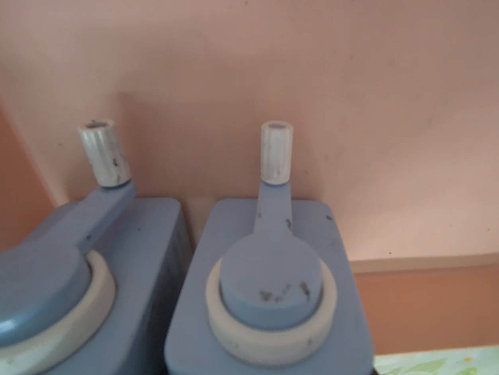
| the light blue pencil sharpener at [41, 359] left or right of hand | Left. |
